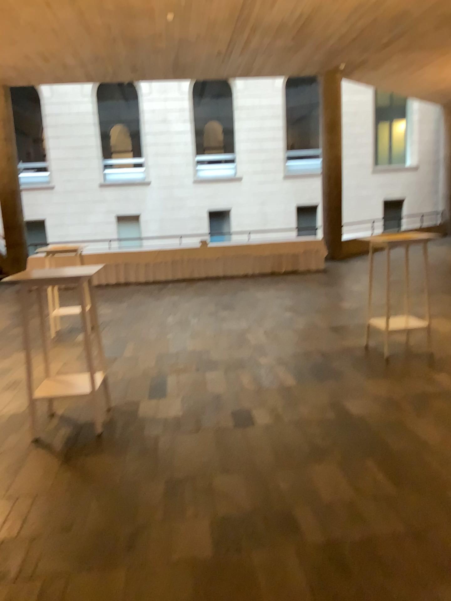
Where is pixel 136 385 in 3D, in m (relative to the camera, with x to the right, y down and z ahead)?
(-0.83, 0.85, 4.67)

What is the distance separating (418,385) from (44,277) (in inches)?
125

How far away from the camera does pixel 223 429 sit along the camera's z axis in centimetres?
363

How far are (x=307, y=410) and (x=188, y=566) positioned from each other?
1.87m

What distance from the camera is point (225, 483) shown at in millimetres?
2906

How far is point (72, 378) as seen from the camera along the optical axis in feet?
13.0

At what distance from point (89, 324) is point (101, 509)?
1443mm

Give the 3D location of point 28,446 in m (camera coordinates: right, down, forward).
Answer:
(-1.40, 1.08, 3.55)

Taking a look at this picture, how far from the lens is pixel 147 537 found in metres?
2.45

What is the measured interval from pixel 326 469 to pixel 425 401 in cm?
138

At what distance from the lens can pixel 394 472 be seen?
2.96m

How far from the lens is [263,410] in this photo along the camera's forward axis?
3.94 m

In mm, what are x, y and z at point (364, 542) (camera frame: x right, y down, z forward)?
(657, 1171, 2350)

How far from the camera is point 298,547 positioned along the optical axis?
2.34m

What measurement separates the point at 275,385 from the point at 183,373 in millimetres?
965

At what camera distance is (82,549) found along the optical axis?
2.40 meters

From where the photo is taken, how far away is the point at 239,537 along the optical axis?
7.94ft

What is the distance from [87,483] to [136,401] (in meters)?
1.29
